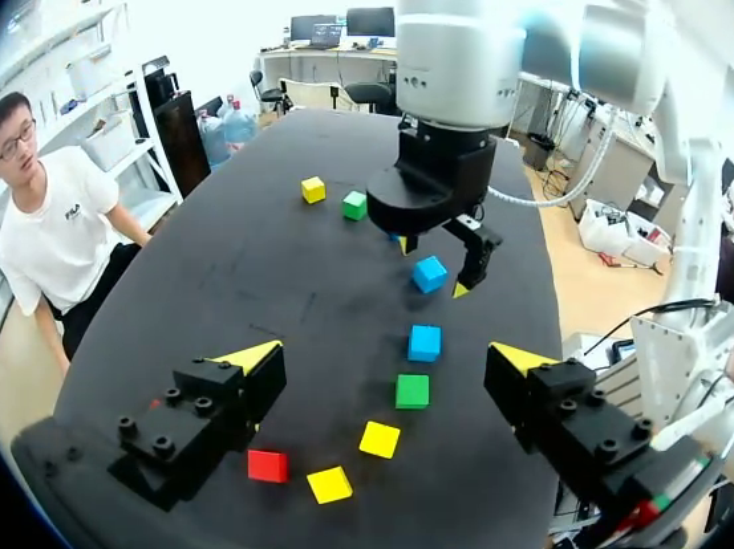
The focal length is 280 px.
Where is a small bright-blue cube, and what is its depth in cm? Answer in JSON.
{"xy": [429, 275], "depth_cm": 33.4}
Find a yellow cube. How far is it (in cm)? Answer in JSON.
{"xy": [378, 440], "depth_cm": 20.4}
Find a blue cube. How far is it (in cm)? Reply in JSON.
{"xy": [426, 337], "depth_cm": 27.9}
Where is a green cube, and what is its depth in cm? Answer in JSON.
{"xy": [412, 387], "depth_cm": 24.1}
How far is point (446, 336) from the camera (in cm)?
31.2
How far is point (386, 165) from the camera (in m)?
0.559
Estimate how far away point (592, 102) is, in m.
1.475
